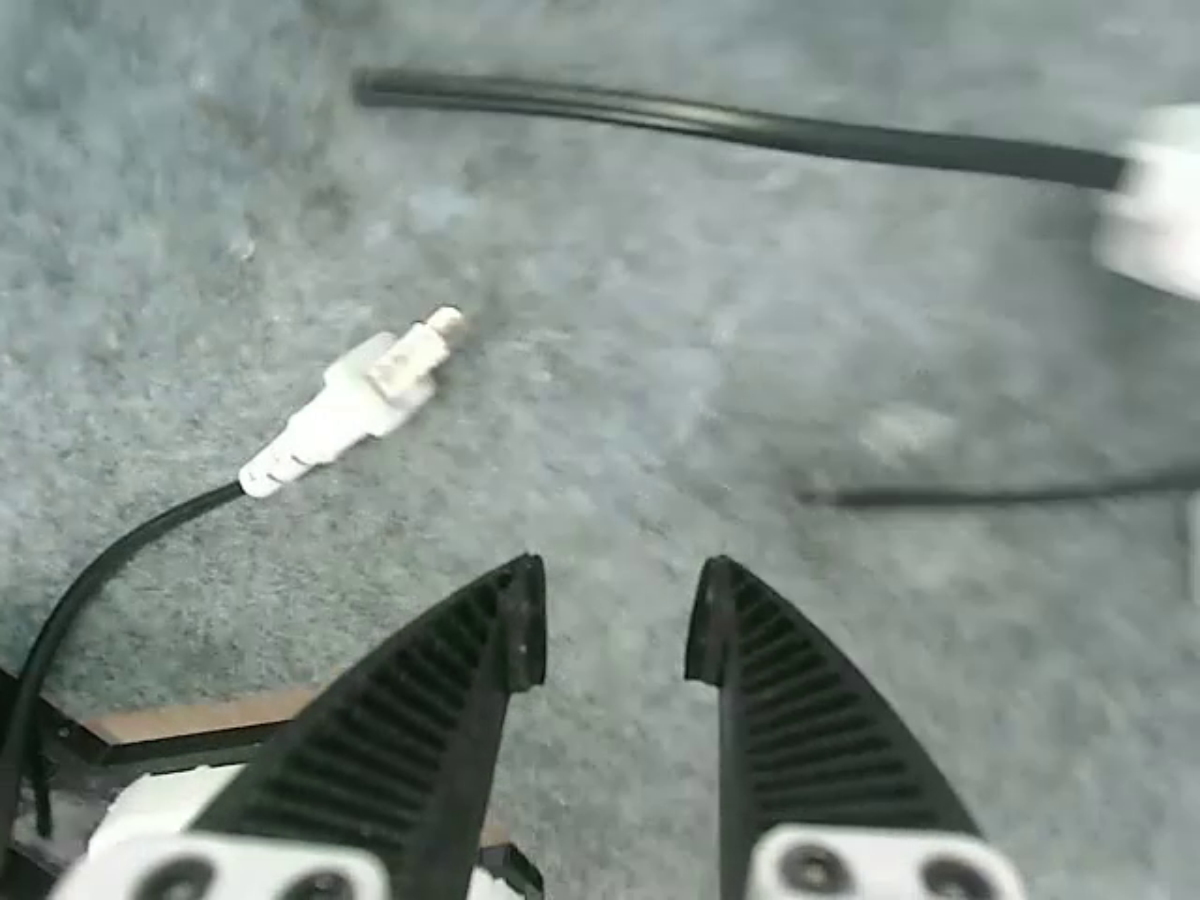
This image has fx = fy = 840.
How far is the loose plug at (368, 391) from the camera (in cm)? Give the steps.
Physical span ≈ 5.2 cm
Opposite edges: (239, 473), (458, 335)
Apparent span = √((458 − 239)² + (473 − 335)²) = 259 px
Depth = focal length × physical span / apparent span = 840 × 5.2 / 259 = 16.9 cm
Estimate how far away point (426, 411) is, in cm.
16.5
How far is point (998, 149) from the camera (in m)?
0.146
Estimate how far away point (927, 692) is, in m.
0.194
